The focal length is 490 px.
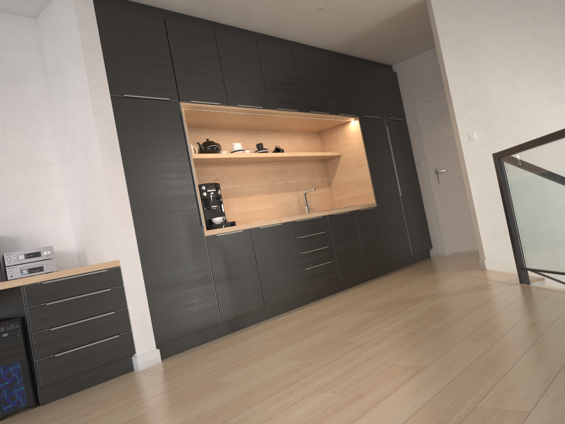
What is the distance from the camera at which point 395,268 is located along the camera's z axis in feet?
19.6

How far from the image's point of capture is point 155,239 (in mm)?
3525

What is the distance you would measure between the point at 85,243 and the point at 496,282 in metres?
3.18

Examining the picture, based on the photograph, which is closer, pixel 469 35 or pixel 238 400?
pixel 238 400

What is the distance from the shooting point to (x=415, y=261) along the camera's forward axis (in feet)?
20.9

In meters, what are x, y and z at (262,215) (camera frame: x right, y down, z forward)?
(-0.21, 0.03, 5.23)

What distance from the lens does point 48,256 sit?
3197mm

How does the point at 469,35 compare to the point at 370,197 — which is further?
the point at 370,197

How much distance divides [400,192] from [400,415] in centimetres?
475

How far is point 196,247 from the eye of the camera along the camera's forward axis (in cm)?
378

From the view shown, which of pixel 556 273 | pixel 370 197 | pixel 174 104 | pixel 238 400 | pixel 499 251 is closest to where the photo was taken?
pixel 238 400

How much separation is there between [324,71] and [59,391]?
4.09 metres

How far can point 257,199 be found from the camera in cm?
521

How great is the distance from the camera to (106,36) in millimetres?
3514

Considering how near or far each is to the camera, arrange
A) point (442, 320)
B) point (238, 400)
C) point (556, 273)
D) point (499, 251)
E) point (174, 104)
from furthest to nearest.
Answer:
point (499, 251) → point (174, 104) → point (556, 273) → point (442, 320) → point (238, 400)

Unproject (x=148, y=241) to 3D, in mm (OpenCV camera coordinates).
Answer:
(-952, 210, 3483)

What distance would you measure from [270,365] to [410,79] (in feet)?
16.6

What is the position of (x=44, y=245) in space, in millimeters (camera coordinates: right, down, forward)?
(-1720, 245, 3535)

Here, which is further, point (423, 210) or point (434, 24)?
point (423, 210)

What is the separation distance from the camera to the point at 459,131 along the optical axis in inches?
185

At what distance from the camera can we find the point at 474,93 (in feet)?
15.5

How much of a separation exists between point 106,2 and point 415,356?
127 inches

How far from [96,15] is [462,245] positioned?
5.04m
